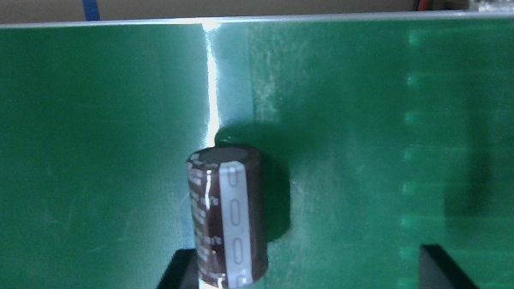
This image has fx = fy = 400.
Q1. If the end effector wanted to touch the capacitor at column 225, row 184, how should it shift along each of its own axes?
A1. left 3.1 centimetres, up 3.1 centimetres and back 0.4 centimetres

